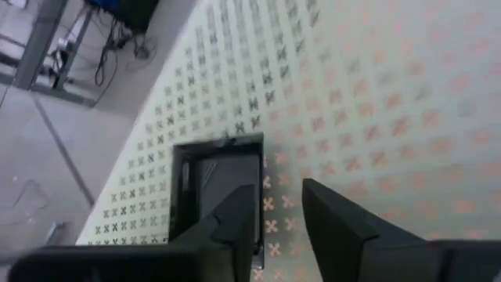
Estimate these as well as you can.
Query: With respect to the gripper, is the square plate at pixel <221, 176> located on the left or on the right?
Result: left
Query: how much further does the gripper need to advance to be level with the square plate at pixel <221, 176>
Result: 1.2 inches
